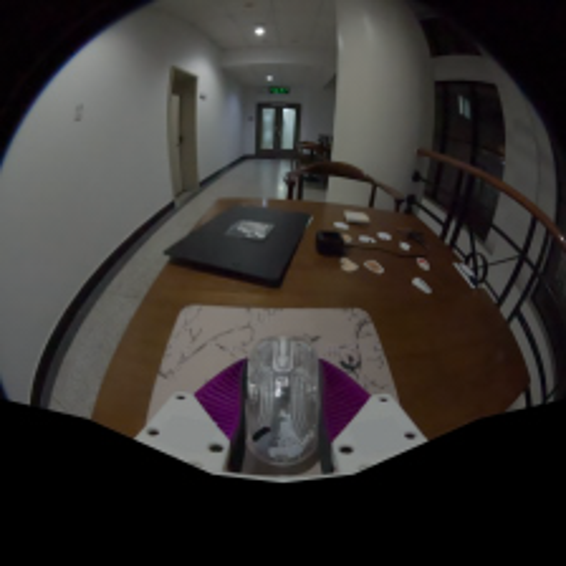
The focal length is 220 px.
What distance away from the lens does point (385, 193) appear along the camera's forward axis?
4.815 feet

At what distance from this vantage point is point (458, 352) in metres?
0.24

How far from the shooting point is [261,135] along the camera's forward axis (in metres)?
5.87

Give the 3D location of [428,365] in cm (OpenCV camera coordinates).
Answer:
(19.2, 11.0, 23.1)

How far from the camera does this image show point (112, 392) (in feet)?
0.57

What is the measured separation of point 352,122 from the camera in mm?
1272

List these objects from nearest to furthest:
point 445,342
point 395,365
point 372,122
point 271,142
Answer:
1. point 395,365
2. point 445,342
3. point 372,122
4. point 271,142

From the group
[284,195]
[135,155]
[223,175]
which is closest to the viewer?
[135,155]

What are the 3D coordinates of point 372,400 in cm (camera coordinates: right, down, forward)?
(5.4, 7.2, 11.3)

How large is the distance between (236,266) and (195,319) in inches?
4.56

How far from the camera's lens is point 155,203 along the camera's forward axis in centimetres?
218.9

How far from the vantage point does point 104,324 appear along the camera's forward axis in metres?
1.11

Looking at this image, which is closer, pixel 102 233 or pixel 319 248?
pixel 319 248

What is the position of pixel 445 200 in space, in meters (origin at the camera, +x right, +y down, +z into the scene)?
(3.922, -1.963, 3.959)

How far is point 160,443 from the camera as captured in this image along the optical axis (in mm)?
67

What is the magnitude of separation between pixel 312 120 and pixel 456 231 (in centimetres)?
658.6

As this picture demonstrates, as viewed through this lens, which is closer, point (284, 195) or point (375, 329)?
point (375, 329)

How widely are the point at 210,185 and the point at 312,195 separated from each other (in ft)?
6.27

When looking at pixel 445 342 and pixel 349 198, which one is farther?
pixel 349 198

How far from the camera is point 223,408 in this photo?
0.356ft

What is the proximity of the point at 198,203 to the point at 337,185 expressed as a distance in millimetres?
2096

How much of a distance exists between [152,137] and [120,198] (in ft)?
2.85

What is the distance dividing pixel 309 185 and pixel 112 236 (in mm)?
3607
